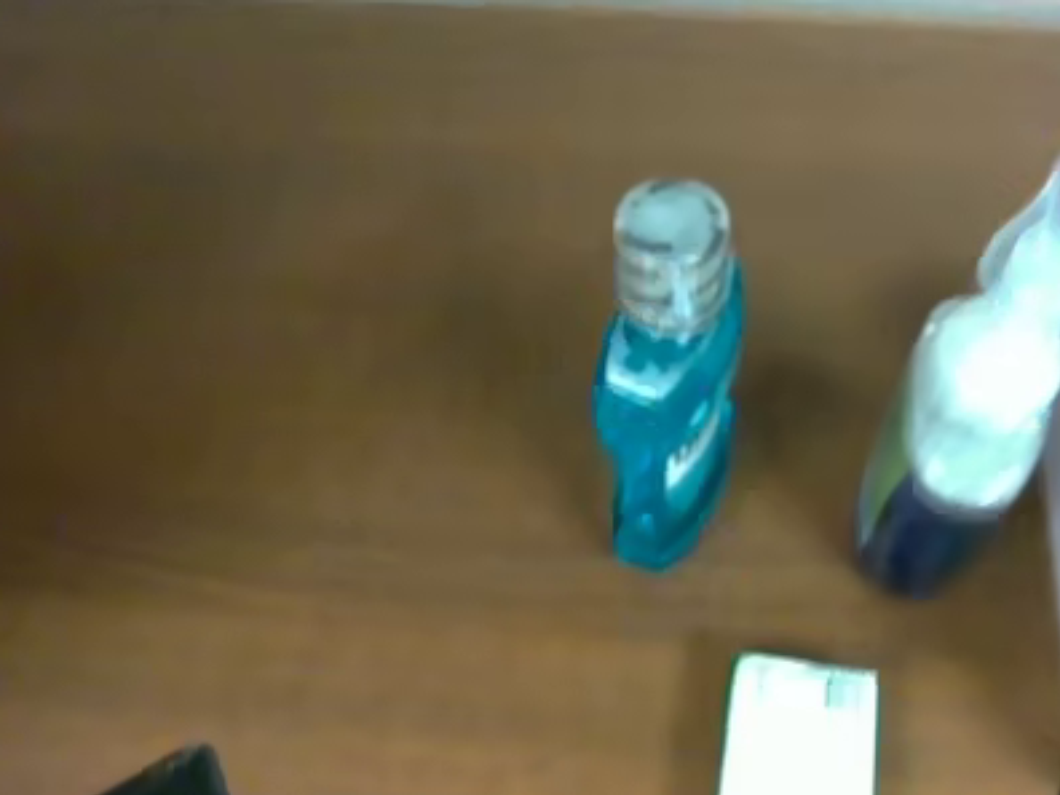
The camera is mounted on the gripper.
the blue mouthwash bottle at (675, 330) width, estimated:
4.3 cm.
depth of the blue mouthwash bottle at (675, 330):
25.0 cm.
